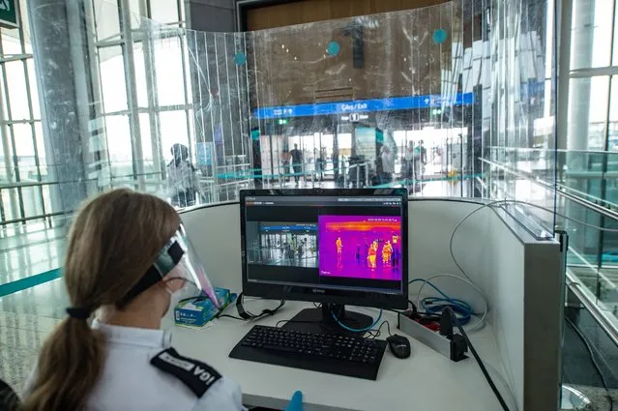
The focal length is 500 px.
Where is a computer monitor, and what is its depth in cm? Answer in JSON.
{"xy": [327, 249], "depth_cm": 153.2}
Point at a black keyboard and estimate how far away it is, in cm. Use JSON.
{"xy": [312, 352], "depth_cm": 134.8}
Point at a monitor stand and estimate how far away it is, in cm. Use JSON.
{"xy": [327, 320], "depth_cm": 155.6}
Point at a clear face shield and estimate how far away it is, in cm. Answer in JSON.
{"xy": [180, 267], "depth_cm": 105.7}
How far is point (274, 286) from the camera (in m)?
1.591
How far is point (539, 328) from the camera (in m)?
1.057
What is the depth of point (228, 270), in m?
1.860
